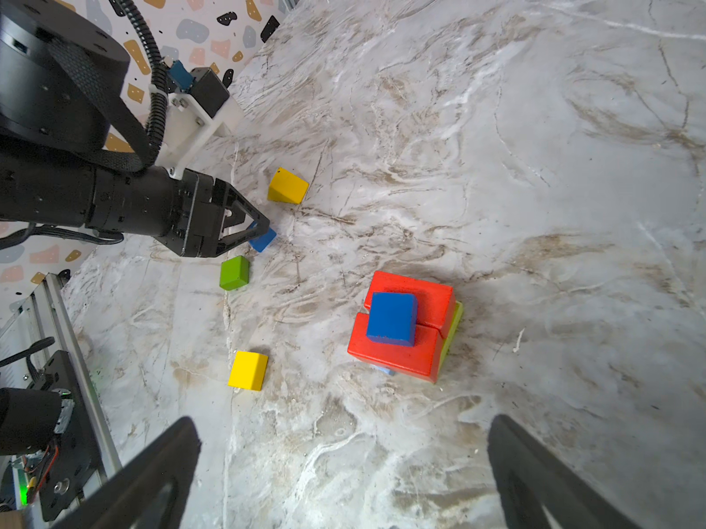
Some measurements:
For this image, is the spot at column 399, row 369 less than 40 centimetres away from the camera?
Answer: yes
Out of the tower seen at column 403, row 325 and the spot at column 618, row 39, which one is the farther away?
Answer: the spot at column 618, row 39
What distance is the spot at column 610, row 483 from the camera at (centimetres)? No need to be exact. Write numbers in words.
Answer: seventeen centimetres
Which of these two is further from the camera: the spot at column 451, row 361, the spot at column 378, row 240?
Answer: the spot at column 378, row 240
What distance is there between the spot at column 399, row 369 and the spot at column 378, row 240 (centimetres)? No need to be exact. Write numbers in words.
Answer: thirteen centimetres
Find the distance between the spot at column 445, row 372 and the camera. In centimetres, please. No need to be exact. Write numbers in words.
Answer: twenty-three centimetres
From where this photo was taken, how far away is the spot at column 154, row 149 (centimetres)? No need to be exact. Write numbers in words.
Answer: twenty-one centimetres
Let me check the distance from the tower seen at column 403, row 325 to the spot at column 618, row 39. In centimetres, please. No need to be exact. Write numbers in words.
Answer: thirty-four centimetres
